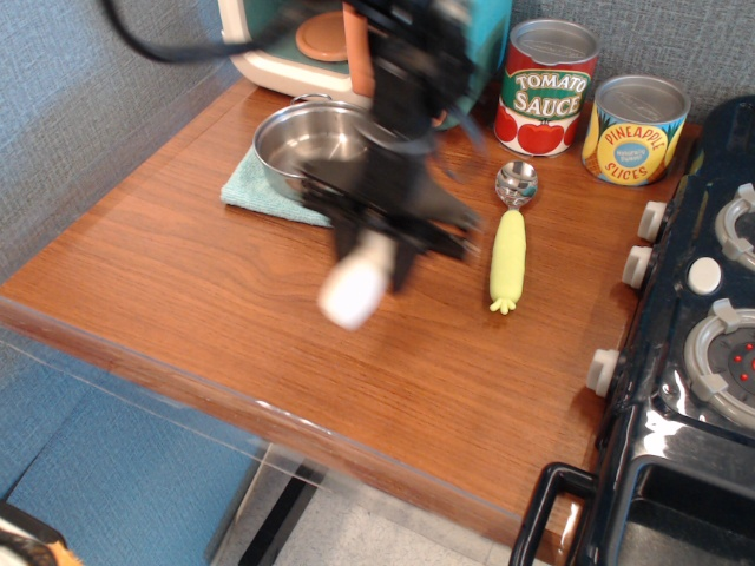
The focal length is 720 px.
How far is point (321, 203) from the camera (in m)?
0.403
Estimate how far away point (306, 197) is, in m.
0.404
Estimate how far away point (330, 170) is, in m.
0.389
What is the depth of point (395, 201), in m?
0.372
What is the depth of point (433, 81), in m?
0.317
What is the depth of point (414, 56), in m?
0.328
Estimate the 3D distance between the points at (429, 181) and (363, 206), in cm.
3.9
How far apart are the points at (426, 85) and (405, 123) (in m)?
0.024
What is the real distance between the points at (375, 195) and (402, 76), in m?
0.074
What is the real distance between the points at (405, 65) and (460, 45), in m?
0.032
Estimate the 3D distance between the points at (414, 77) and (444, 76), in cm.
1.7
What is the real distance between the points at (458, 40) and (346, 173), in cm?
11.4
